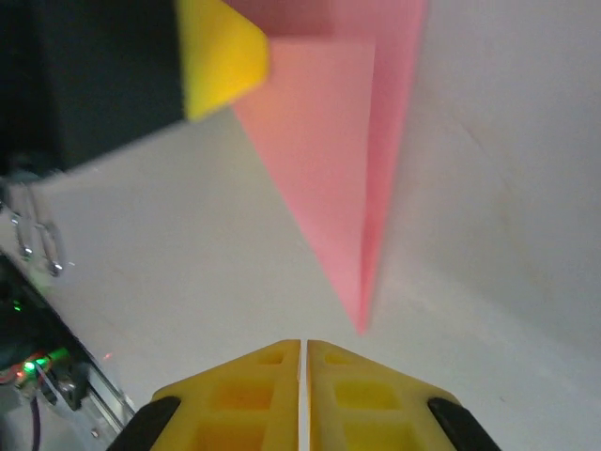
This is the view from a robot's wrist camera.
The arm's lateral step to align the jaws with the pink paper at 389,23 is 1.0 in right.
Relative to the gripper's fingertips, the thin pink-red paper sheet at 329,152 is positioned 0.3 in right, 1.4 in up and 2.4 in forward.
In the pointing direction, the distance still to close between the jaws and the pink paper at 389,23 is 2.2 in.
The gripper's vertical error to the pink paper at 389,23, expressed in its own frame, is 3.0 in up.
